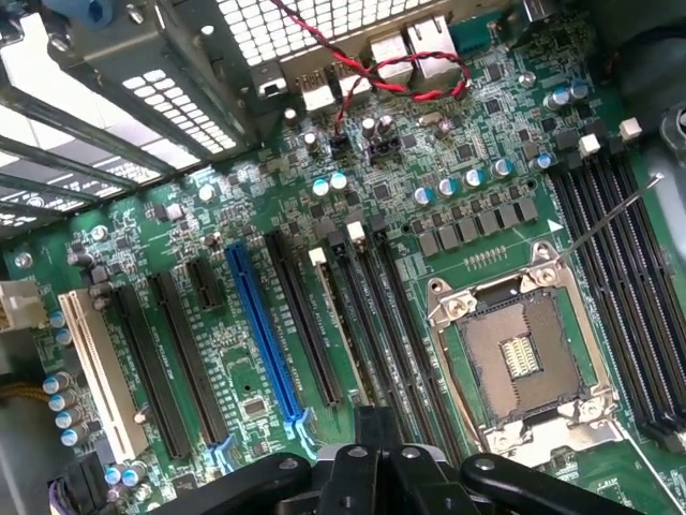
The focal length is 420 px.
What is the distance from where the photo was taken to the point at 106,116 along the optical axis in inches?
5.38

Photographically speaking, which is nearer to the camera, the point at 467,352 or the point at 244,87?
the point at 244,87

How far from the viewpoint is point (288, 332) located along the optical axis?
21.3 cm

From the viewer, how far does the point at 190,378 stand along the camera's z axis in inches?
8.08

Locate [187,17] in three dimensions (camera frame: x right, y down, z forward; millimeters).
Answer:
(-48, -76, 129)

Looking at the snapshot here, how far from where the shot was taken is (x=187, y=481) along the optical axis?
214 mm

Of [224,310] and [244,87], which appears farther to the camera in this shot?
[224,310]

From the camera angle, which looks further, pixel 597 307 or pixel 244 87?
pixel 597 307

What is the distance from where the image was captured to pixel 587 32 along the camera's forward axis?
21.0 cm

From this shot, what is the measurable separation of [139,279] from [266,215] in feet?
0.238

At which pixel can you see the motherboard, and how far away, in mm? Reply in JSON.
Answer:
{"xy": [215, 215], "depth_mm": 214}

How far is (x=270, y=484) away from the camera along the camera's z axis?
86mm

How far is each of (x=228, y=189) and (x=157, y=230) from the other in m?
0.042

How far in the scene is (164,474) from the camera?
0.214 metres

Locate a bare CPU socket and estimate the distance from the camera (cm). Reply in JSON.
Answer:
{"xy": [525, 359], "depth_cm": 21.2}

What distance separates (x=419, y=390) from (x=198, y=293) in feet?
0.390

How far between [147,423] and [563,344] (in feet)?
0.701

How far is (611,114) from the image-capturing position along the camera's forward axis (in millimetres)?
210

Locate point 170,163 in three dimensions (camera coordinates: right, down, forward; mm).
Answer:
(-80, -46, 197)
